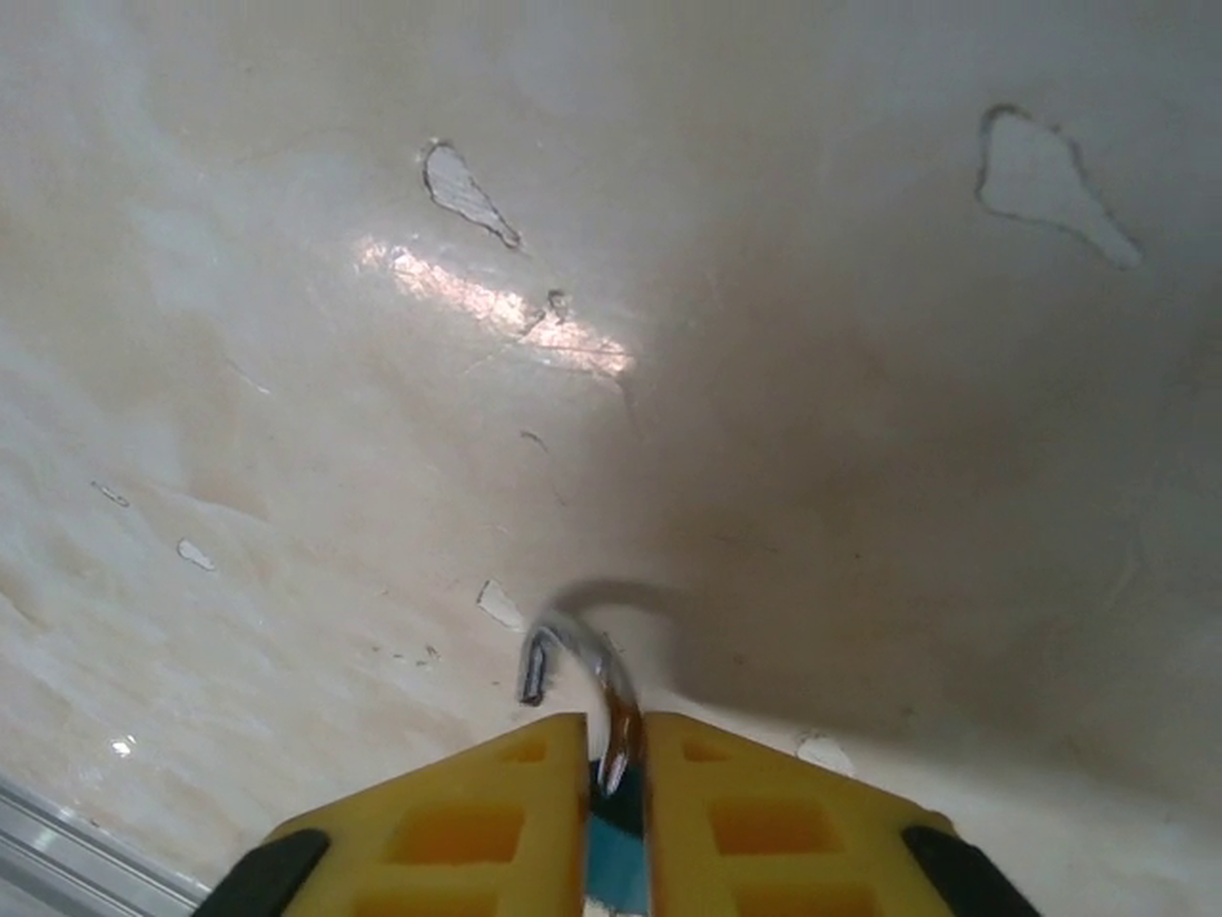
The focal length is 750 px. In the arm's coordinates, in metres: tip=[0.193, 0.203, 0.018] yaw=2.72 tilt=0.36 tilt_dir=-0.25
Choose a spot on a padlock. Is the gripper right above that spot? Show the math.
Padlock: pixel (617, 862)
Where the gripper would land: (627, 725)
Offset right in the image: about 0.003 m
Offset up in the image: about -0.013 m
Image right, in the arm's axes = (cos(yaw), sin(yaw)) = (cos(2.72), sin(2.72)) = (-0.912, 0.409)
Image up, in the arm's axes = (-sin(yaw), cos(yaw)) = (-0.409, -0.912)
Move = offset right * image right + offset up * image up = 0.003 * (-0.912, 0.409) + (-0.013) * (-0.409, -0.912) = (0.003, 0.013) m
Goal = tip + move = (0.193, 0.203) + (0.003, 0.013) = (0.196, 0.216) m
Length of the move = sqrt(0.003^2 + 0.013^2) = 0.013 m
Lined up (within 0.02 m)? 0.013 < 0.02, so yes
